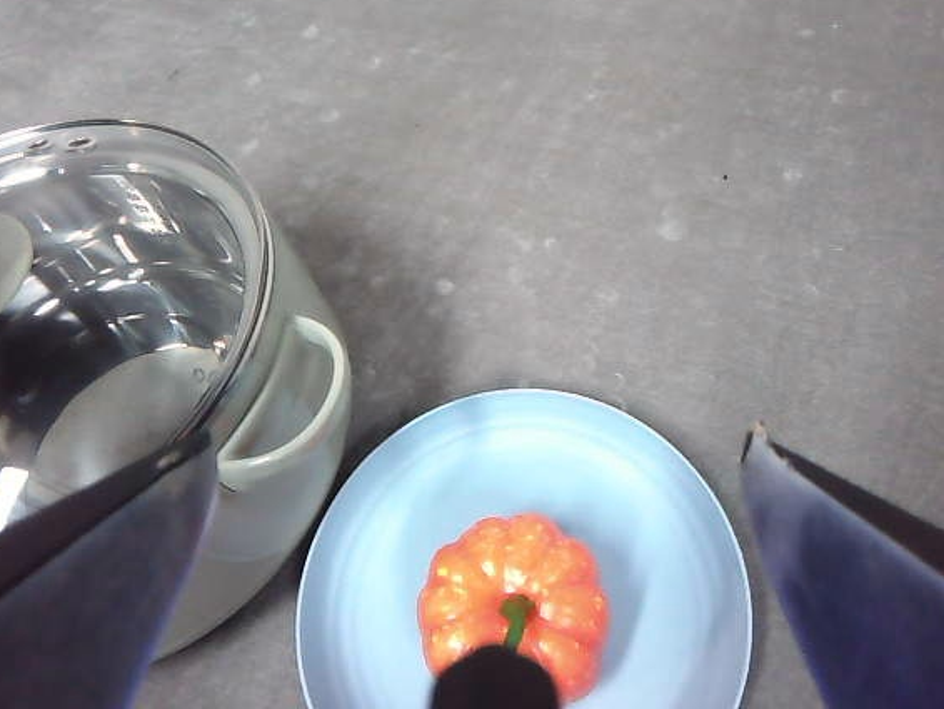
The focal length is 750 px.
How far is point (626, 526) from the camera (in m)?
0.36
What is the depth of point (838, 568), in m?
0.10
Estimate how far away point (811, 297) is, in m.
0.43
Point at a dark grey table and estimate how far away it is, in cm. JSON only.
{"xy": [636, 125], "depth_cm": 52.5}
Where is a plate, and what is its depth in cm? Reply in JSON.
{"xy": [652, 491], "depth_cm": 36.8}
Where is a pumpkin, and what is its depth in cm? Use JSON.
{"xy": [512, 576], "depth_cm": 30.5}
